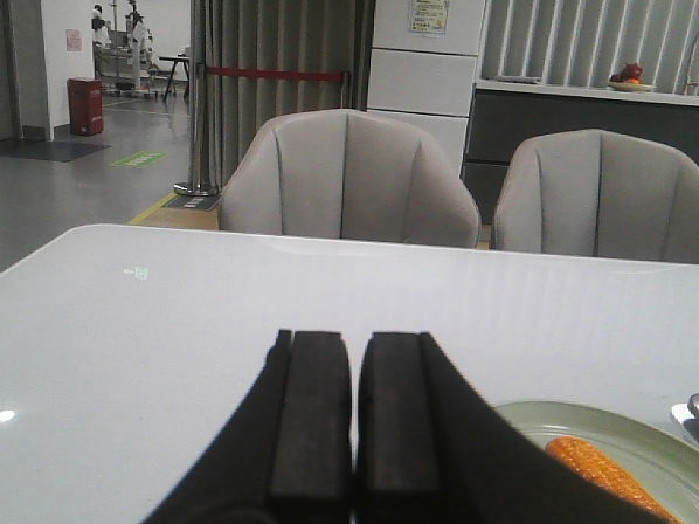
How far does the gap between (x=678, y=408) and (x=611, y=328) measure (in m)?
0.20

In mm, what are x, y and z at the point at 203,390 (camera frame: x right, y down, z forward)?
(-121, 106, 486)

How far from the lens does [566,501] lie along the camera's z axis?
0.221ft

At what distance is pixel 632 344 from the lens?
0.62 m

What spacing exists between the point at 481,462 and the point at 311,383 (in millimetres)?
32

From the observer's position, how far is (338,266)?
787mm

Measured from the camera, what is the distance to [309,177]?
1.13 meters

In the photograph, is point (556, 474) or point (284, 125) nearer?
point (556, 474)

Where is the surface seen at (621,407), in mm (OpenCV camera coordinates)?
(236, 126, 504)

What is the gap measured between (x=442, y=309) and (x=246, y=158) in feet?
1.87

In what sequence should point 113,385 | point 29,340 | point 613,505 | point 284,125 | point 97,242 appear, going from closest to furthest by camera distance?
point 613,505 → point 113,385 → point 29,340 → point 97,242 → point 284,125

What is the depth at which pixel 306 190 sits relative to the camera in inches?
44.36

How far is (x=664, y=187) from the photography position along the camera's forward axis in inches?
44.89

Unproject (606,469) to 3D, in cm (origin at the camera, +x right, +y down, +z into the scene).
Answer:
(15.6, 12.6, 35.5)

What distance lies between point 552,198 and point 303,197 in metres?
0.50

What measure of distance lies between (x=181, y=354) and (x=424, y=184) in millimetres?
686

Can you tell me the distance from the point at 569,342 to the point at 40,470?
0.50 meters

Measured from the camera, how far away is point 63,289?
2.123 feet

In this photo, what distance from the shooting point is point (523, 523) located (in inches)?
2.50

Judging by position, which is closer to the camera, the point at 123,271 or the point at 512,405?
the point at 512,405

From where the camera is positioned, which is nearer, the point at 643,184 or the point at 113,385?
the point at 113,385

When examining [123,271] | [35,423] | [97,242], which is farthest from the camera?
[97,242]

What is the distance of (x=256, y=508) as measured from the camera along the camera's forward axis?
69 millimetres
